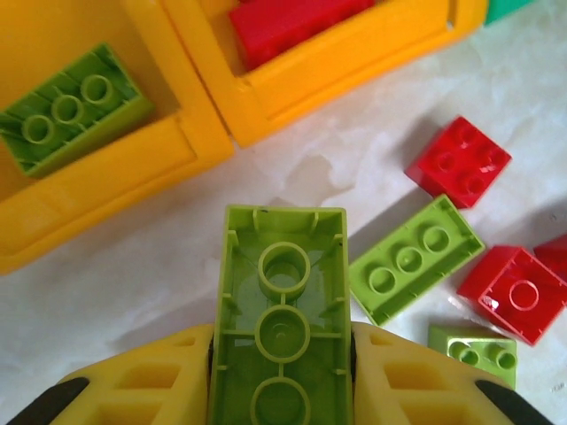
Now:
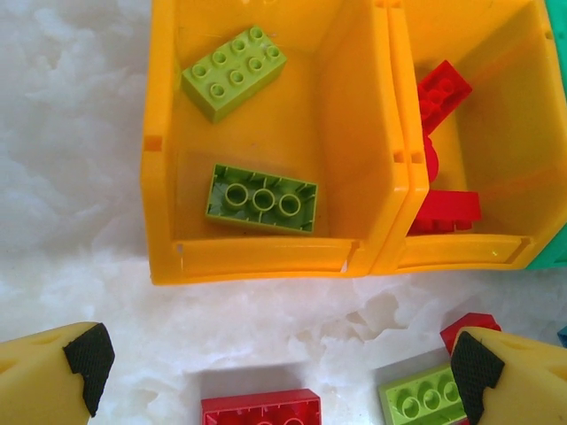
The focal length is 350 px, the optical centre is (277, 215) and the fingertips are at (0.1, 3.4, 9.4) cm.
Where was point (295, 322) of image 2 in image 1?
[204, 242]
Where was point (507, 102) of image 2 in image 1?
out of view
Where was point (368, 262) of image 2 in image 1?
[218, 132]
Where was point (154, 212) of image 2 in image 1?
out of view
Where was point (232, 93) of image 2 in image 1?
out of view
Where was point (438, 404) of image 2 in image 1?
[421, 262]
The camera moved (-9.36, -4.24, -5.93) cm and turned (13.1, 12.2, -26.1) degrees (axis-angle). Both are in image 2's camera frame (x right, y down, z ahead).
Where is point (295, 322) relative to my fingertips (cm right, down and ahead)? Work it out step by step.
Same point in image 1: (204, 242)
Lens distortion: small
Corrected for the turn = (204, 242) rotated by (-13.1, -12.2, 26.1) degrees = (95, 270)
Disparity in x = 95 − 295 = -200 px
Pixels from centre = 95 − 277 = -182 px
Depth = (focal length × move right − pixels from centre × move ahead) ÷ disparity = (350 × (-9.36) − (-182) × (-5.93)) ÷ (-200) = (-3276 − 1079.26) ÷ (-200) = -4355.26 ÷ (-200) = 21.8 cm
Right of the camera = (x − centre x) × depth ÷ focal length = (295 − 277) × 21.8 ÷ 350 = 1.1 cm
Down from the camera = (y − centre y) × depth ÷ focal length = (322 − 215) × 21.8 ÷ 350 = 6.7 cm
Offset = (right, down, depth) − fingertips = (1.1, 6.7, 21.8) − (0.1, 3.4, 9.4) = (1.0, 3.3, 12.4) cm
Would the fingertips close on that exact spot? no
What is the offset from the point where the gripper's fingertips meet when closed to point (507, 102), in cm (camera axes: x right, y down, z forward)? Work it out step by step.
Same point in image 1: out of view, so can't triangulate
Estimated depth ≈ 24.1 cm
Right of the camera ≈ 16.1 cm
Down from the camera ≈ -7.9 cm
Offset = (right, down, depth) − fingertips = (16.1, -7.9, 24.1) − (0.1, 3.4, 9.4) = (16.0, -11.3, 14.7) cm
Would the fingertips close on that exact spot? no
